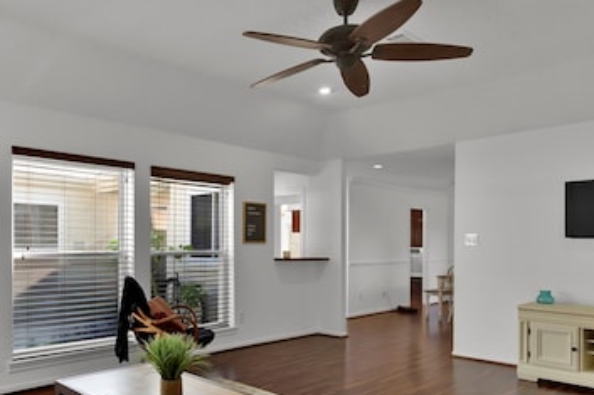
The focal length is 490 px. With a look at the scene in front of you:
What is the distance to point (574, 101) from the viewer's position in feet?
15.9

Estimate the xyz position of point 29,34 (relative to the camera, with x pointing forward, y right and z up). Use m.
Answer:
(3.39, -1.92, 1.16)

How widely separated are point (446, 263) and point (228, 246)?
20.6 ft

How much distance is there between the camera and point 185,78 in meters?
4.43

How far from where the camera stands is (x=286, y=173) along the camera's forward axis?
22.4 ft

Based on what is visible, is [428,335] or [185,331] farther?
[428,335]

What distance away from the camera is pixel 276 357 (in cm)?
524

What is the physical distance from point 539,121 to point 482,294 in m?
1.82

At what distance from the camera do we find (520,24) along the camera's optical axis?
3772 millimetres

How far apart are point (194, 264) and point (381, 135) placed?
264 cm

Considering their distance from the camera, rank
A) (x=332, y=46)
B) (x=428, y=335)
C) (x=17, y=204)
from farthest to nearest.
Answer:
(x=428, y=335), (x=17, y=204), (x=332, y=46)

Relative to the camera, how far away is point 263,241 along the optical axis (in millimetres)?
6049

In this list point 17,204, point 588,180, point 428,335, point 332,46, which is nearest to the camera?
point 332,46

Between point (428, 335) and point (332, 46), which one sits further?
point (428, 335)

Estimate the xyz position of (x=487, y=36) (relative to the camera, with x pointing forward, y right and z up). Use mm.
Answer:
(3942, 1341, 1145)

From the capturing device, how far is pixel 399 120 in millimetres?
5719

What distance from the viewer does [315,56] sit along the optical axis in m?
4.18

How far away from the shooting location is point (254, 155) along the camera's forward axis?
602 cm

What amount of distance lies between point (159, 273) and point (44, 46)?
243 cm

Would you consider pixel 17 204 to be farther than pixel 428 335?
No

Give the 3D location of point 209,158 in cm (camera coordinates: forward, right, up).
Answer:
(546, -101, 42)

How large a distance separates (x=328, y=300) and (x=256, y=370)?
2184 millimetres

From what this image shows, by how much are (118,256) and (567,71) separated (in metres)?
4.31
